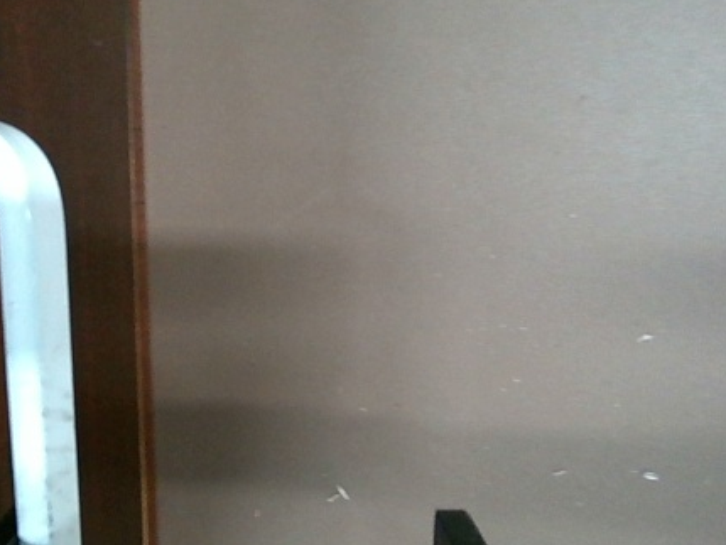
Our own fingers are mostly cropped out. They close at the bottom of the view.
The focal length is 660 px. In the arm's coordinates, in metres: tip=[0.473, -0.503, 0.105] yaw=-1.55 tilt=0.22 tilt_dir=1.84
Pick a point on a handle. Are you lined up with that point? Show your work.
Handle: pixel (44, 358)
Going straight down, the gripper lands at: (316, 404)
Gap right in the picture ≈ -0.028 m
Gap up in the picture ≈ 0.055 m
Picture right, in the arm's axes = (cos(yaw), sin(yaw)) = (cos(-1.55), sin(-1.55)) = (0.021, -1.000)
Picture up, in the arm's axes = (-sin(yaw), cos(yaw)) = (1.000, 0.021)
Move = gap right × picture right + gap up × picture up = -0.028 × (0.021, -1.000) + 0.055 × (1.000, 0.021) = (0.054, 0.029) m
New position = tip + move = (0.473, -0.503) + (0.054, 0.029) = (0.527, -0.474) m
Distance to move = √(0.054² + 0.029²) = 0.061 m
Lined up (within 0.02 m)? 0.061 ≥ 0.02, so no
